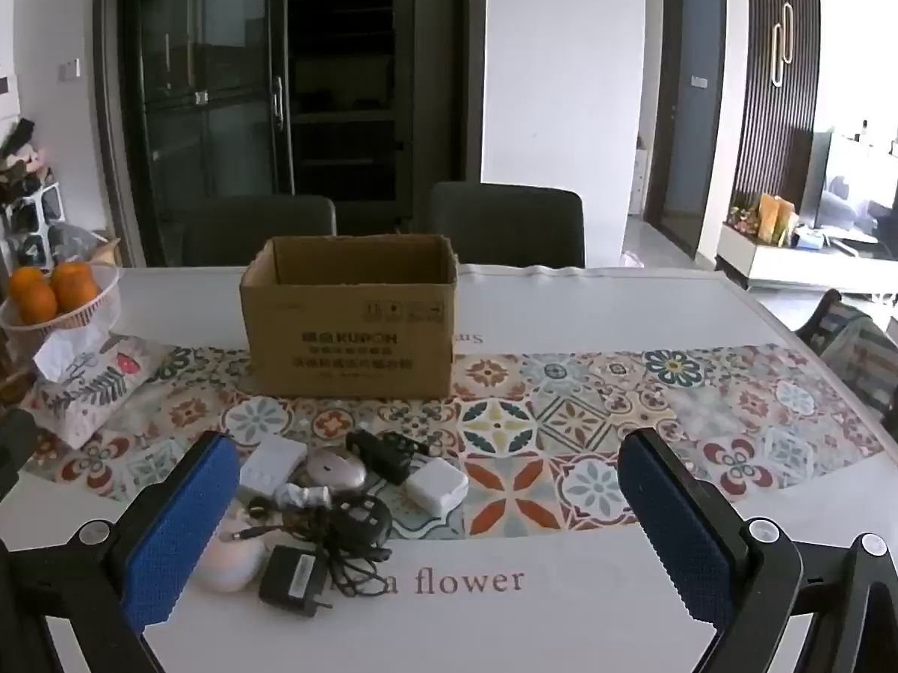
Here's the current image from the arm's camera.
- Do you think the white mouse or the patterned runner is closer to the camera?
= white mouse
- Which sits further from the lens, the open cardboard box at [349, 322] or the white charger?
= open cardboard box
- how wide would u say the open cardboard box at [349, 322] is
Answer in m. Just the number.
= 0.230
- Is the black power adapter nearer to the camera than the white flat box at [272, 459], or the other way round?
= black power adapter
